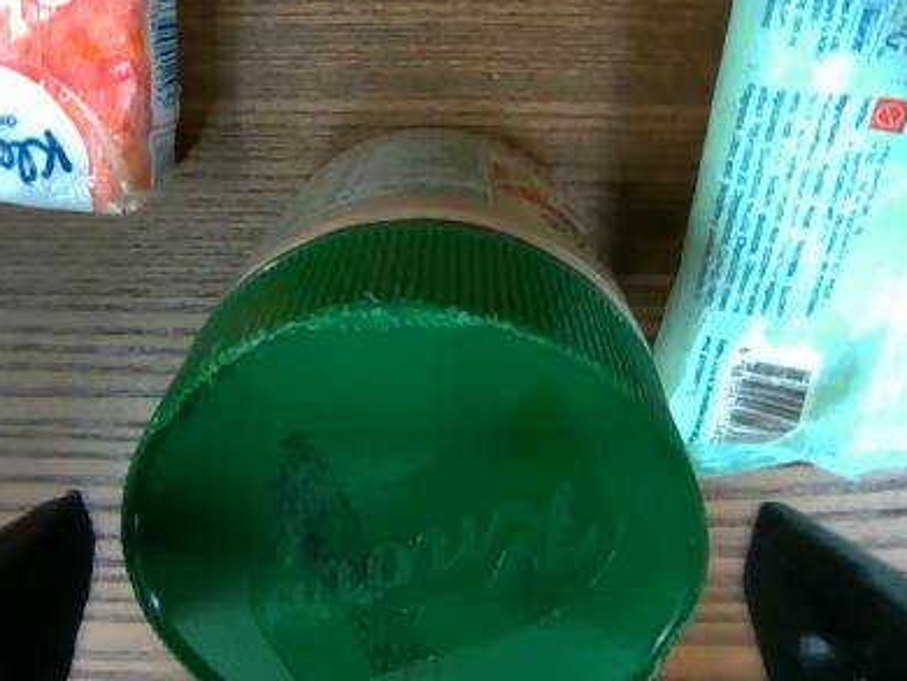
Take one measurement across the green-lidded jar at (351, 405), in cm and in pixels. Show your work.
True size ≈ 5.1 cm
Edges: (161, 405), (663, 405)
Apparent size = 663 − 161 = 502 px
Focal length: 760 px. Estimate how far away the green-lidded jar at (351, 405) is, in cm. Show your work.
Depth = focal length × true size / apparent size = 760 × 5.1 / 502 = 7.7 cm
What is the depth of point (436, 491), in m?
0.078
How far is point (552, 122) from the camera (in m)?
0.148
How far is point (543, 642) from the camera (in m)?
0.084
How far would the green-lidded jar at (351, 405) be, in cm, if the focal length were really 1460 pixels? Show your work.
Depth = focal length × true size / apparent size = 1460 × 5.1 / 502 = 14.8 cm
